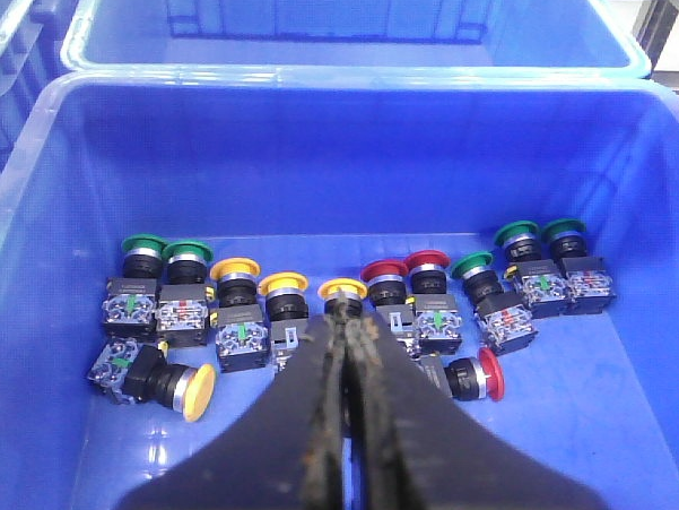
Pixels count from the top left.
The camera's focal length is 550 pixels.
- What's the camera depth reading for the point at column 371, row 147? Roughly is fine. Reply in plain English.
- 408 mm.
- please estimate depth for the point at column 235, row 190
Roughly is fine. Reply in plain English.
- It's about 432 mm away.
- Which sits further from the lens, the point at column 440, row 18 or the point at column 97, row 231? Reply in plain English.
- the point at column 440, row 18
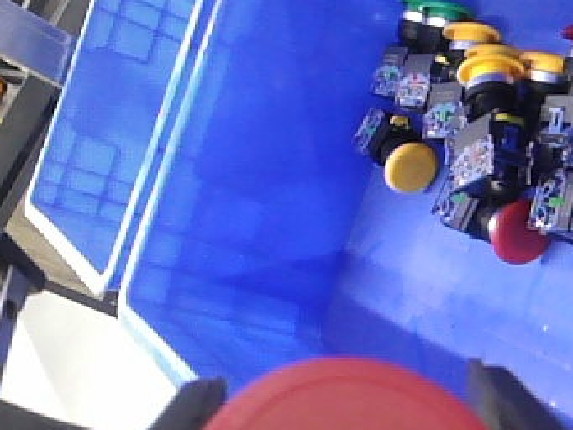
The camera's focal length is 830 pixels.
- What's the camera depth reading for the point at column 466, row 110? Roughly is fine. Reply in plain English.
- 475 mm.
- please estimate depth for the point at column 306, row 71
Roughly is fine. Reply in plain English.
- It's about 600 mm away.
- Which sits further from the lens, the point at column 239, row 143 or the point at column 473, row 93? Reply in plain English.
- the point at column 239, row 143
